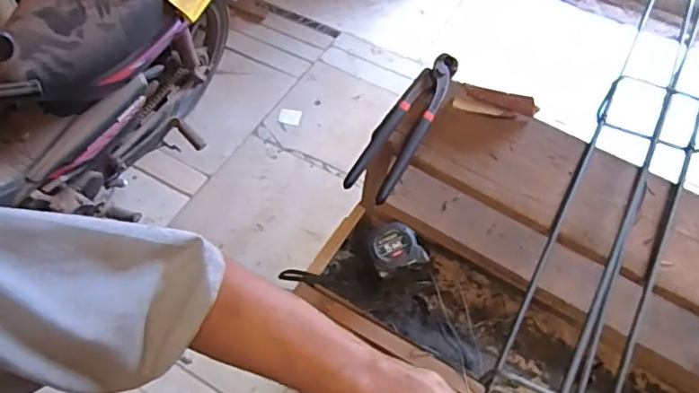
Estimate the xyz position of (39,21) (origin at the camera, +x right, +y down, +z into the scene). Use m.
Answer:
(-0.683, -0.388, 1.212)

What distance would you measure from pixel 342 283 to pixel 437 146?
0.663ft

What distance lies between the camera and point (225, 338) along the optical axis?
37.5 centimetres

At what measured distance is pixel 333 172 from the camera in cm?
192.3

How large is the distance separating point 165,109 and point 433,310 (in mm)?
1290

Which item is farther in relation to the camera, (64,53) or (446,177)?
(64,53)

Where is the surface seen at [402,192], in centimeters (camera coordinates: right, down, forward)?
(7.0, -0.5, 72.7)

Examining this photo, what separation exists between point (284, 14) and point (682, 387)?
2174 mm

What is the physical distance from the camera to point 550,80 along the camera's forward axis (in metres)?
2.335

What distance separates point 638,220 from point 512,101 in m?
0.185

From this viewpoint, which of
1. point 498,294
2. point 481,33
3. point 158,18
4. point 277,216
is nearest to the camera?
point 498,294

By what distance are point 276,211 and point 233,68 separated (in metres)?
0.754

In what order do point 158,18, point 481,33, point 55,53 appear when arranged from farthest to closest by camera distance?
point 481,33 > point 158,18 > point 55,53

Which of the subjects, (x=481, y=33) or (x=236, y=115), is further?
(x=481, y=33)

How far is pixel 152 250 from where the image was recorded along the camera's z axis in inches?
13.56

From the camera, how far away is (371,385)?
353mm

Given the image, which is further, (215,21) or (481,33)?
(481,33)

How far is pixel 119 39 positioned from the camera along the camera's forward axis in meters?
1.295

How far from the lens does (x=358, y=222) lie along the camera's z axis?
73.0 centimetres

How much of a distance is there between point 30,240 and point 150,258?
0.271 feet

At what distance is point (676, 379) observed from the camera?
0.619 meters

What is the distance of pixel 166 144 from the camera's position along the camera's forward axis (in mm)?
1844

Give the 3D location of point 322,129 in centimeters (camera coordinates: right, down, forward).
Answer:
(-9.7, -24.5, 201.4)
